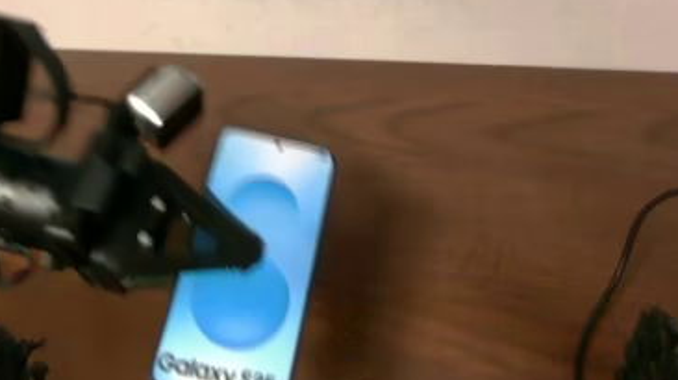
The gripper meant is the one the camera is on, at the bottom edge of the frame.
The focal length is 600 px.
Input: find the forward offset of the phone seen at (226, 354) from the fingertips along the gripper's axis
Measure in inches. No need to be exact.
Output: about 7 inches
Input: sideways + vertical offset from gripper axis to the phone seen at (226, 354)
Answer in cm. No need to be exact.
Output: 4 centimetres left; 15 centimetres down
